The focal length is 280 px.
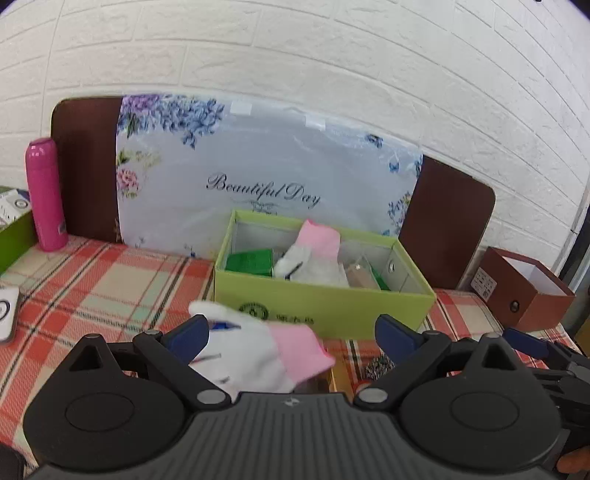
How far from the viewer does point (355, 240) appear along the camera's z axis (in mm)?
448

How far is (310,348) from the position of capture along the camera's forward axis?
10.63 inches

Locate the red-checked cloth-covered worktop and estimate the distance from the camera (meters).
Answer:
[111, 273], 0.348 meters

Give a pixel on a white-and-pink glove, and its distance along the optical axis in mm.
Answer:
[258, 355], 238 mm

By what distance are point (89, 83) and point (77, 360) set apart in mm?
476

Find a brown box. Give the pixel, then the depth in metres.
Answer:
[524,295], 0.386 metres

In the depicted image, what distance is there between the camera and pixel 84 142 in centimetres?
33.4

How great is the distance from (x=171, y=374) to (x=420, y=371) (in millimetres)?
73

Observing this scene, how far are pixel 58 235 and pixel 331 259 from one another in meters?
0.476

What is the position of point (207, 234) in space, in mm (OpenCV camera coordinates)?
(-138, -25, 434)

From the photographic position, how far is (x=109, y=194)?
381mm

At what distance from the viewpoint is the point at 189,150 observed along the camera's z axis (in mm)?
362

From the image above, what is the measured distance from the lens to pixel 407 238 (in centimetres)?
46.6

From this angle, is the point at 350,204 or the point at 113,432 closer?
the point at 113,432

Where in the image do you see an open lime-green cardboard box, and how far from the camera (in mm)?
(325,303), 308 mm

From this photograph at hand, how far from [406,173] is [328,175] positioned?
0.132 m

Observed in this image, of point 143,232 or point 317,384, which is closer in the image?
point 317,384

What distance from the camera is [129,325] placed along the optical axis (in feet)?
0.935

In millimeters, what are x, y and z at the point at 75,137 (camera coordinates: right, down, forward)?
(-366, -190, 328)

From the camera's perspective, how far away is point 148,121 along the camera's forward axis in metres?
0.333

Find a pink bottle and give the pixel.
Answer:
(46, 194)
